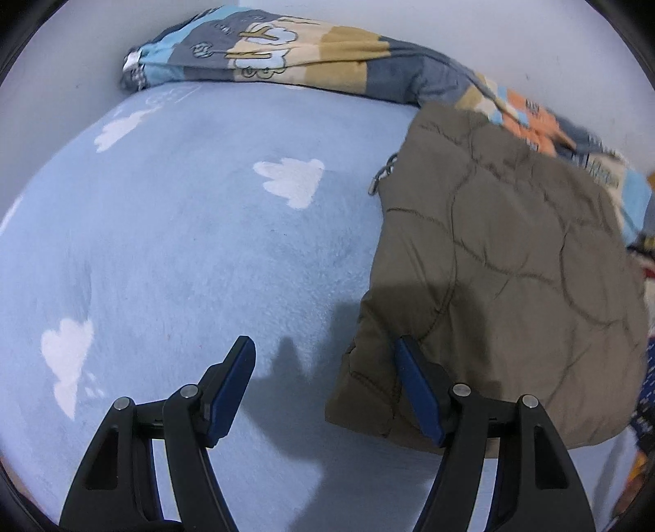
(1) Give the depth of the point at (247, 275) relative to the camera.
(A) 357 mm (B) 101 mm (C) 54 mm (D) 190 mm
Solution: D
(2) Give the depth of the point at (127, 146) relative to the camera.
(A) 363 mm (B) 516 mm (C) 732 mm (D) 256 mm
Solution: D
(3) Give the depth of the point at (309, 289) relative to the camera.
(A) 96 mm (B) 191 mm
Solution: B
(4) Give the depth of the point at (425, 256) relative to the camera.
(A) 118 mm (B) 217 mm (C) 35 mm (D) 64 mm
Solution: A
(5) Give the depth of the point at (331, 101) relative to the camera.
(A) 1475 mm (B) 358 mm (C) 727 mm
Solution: B
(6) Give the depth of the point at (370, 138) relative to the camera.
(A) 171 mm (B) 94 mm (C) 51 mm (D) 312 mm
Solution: D
